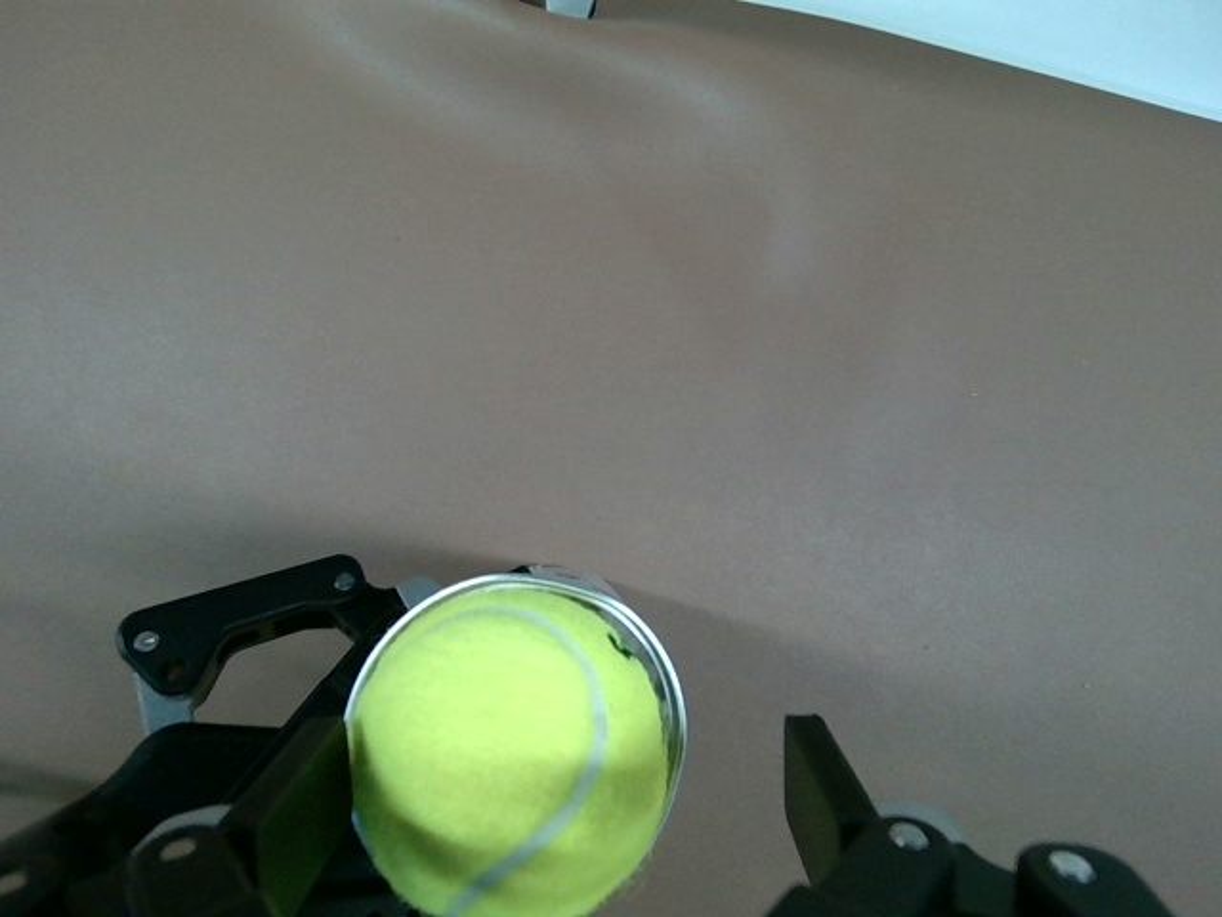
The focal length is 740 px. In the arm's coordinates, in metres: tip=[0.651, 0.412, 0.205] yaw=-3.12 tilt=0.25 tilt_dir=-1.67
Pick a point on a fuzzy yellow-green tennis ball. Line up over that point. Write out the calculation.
Fuzzy yellow-green tennis ball: pixel (506, 740)
Going straight down, the gripper lands at: (567, 730)
Gap right in the picture ~ -0.012 m
Gap up in the picture ~ 0.002 m
Picture right, in the arm's axes = (cos(yaw), sin(yaw)) = (cos(-3.12), sin(-3.12)) = (-1.000, -0.022)
Picture up, in the arm's axes = (-sin(yaw), cos(yaw)) = (0.022, -1.000)
Move = gap right * picture right + gap up * picture up = -0.012 * (-1.000, -0.022) + 0.002 * (0.022, -1.000) = (0.012, -0.002) m
New position = tip + move = (0.651, 0.412) + (0.012, -0.002) = (0.663, 0.410) m
Distance to move = sqrt(0.012**2 + (-0.002)**2) = 0.012 m
Lined up before moving (within 0.02 m)? 0.012 < 0.02, so yes
